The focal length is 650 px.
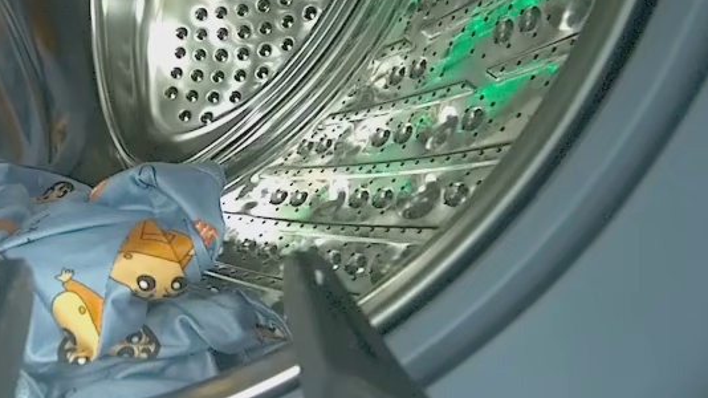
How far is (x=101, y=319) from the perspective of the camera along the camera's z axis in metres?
0.207

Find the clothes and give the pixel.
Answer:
(125, 228)

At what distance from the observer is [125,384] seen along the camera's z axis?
19.5 centimetres

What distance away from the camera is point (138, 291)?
8.57 inches

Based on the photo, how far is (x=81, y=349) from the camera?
0.657 ft
